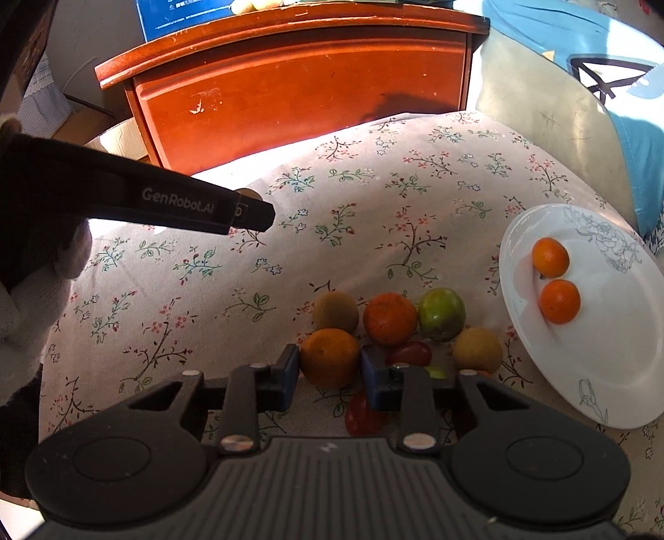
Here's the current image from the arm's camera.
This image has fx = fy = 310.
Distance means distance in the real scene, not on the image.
[INFO] point (201,300) ↔ point (463,362) distance: 17.7 cm
[INFO] point (201,300) camera depth: 21.1 cm
[INFO] more distant of point (299,206) / point (340,398): point (299,206)
[INFO] depth at point (298,271): 22.2 cm
[INFO] deeper object, point (463,362) vs point (81,138): point (81,138)
